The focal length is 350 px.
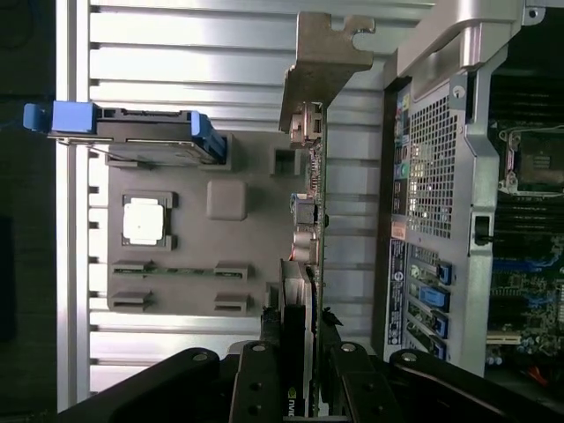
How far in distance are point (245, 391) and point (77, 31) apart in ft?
1.452

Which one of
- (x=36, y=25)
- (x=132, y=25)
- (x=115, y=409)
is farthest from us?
(x=36, y=25)

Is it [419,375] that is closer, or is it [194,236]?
[419,375]

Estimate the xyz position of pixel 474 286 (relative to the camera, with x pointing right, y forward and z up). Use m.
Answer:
(0.130, 0.232, -0.048)

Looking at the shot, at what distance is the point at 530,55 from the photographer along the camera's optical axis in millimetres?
319

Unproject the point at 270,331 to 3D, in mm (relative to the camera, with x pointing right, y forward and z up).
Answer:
(-4, 125, -42)

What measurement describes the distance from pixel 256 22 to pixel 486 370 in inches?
18.35

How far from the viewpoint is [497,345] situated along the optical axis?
1.270 ft

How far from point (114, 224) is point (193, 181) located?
9.9cm

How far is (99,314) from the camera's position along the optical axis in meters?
0.395

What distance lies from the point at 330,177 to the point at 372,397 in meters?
0.330

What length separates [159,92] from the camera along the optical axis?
0.385 metres

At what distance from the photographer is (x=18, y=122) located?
1.201 metres

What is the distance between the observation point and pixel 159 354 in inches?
15.69

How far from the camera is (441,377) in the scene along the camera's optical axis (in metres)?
0.090

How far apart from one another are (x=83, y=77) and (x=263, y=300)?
1.049ft

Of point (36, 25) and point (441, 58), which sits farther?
point (36, 25)

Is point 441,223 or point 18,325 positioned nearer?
point 441,223

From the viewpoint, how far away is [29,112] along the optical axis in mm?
220

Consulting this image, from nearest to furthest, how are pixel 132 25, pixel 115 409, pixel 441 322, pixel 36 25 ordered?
pixel 115 409, pixel 441 322, pixel 132 25, pixel 36 25

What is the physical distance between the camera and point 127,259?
0.382 m

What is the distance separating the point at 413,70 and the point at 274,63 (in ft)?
0.495

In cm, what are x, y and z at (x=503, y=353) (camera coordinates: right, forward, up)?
(25.0, 38.6, -15.6)
